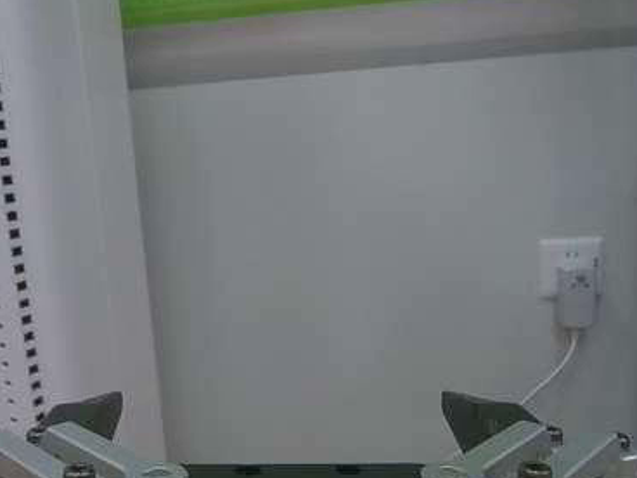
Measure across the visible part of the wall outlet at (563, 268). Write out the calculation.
Real size ≈ 8.3 cm
Endpoints: (540, 268), (603, 268)
Size in the image = 603 − 540 = 63 px
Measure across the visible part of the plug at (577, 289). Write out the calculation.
Real size ≈ 8.5 cm
Endpoints: (577, 267), (577, 328)
Size in the image = 328 − 267 = 61 px
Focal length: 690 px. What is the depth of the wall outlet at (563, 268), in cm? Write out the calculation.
Depth = focal length × real size ÷ size in the image = 690 × 8.3 ÷ 63 = 90.9 cm
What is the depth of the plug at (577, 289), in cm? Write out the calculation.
Depth = focal length × real size ÷ size in the image = 690 × 8.5 ÷ 61 = 96.1 cm
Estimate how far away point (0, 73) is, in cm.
51.3
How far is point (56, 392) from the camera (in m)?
0.563
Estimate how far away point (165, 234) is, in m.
1.019
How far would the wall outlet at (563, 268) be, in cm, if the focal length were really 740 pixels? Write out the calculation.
Depth = focal length × real size ÷ size in the image = 740 × 8.3 ÷ 63 = 97.5 cm
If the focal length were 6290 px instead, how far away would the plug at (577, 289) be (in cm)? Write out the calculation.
Depth = focal length × real size ÷ size in the image = 6290 × 8.5 ÷ 61 = 876.5 cm
